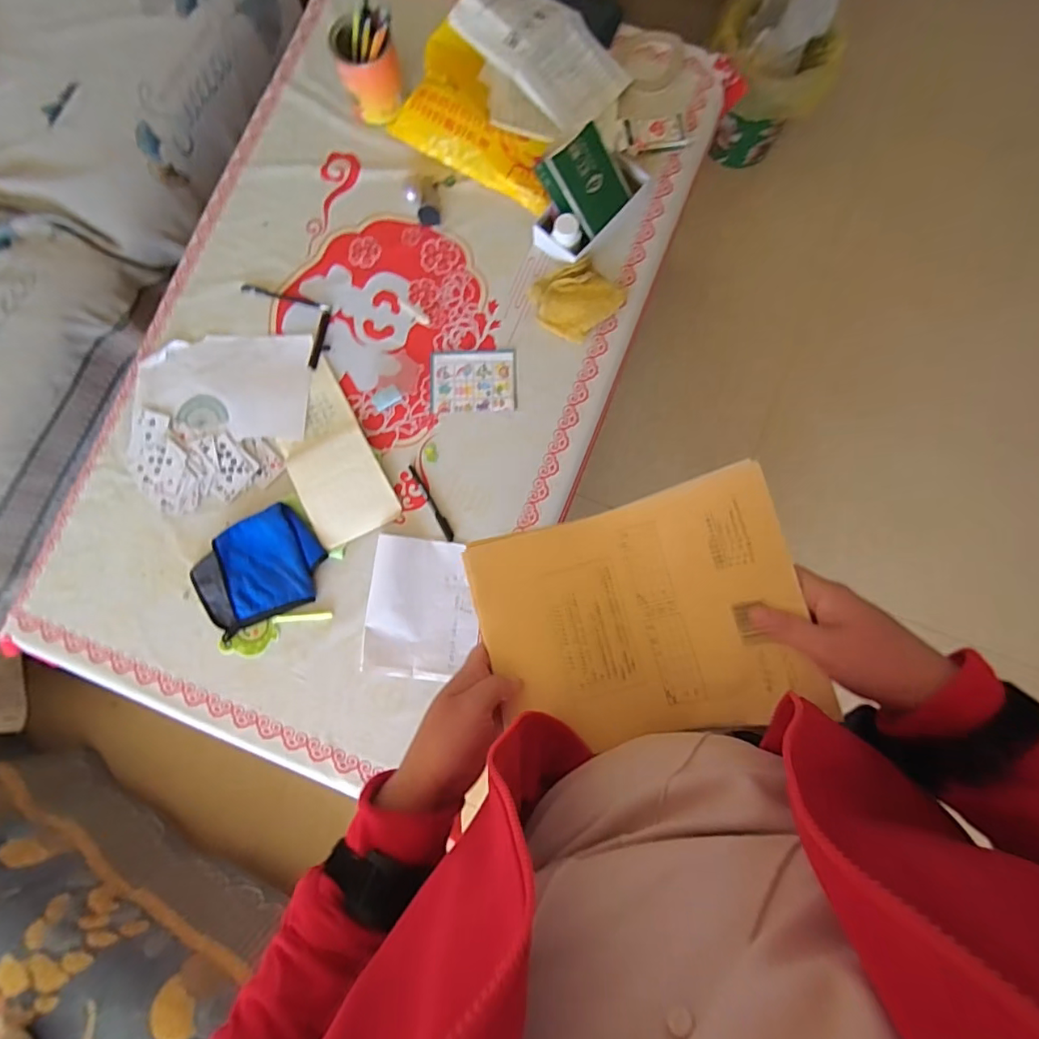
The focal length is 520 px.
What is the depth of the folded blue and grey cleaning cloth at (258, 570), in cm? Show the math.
Edge pixels: (199, 599), (319, 541)
True size across the line of sight ≈ 20.6 cm
Apparent size = √((319 - 199)² + (599 - 541)²) = 133 px
Distance from the camera = focal length · true size / apparent size = 520 · 20.6 / 133 = 80.5 cm
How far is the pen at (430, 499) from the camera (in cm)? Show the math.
Edge pixels: (411, 464), (453, 542)
True size across the line of sight ≈ 13.9 cm
Apparent size = √((453 - 411)² + (542 - 464)²) = 89 px
Distance from the camera = focal length · true size / apparent size = 520 · 13.9 / 89 = 81.2 cm
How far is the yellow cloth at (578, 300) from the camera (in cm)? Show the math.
Edge pixels: (542, 325), (603, 275)
True size across the line of sight ≈ 12.4 cm
Apparent size = √((603 - 542)² + (325 - 275)²) = 79 px
Distance from the camera = focal length · true size / apparent size = 520 · 12.4 / 79 = 81.6 cm
